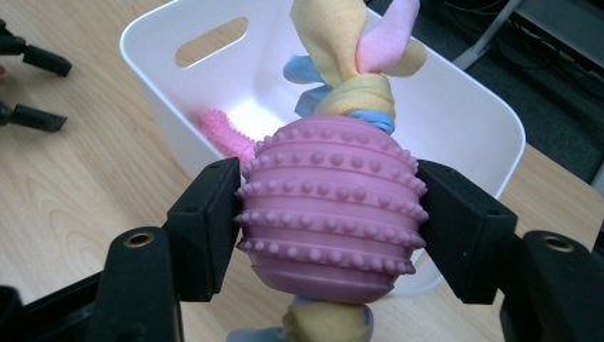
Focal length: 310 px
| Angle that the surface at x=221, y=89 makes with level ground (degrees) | 86° |
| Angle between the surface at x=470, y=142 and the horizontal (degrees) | 84° |
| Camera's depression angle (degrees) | 60° |
